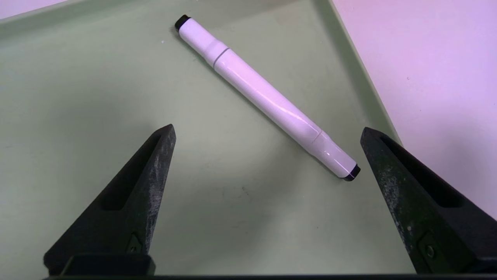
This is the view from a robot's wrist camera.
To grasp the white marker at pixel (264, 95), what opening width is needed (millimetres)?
16 millimeters
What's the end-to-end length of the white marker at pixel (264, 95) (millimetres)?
150 millimeters
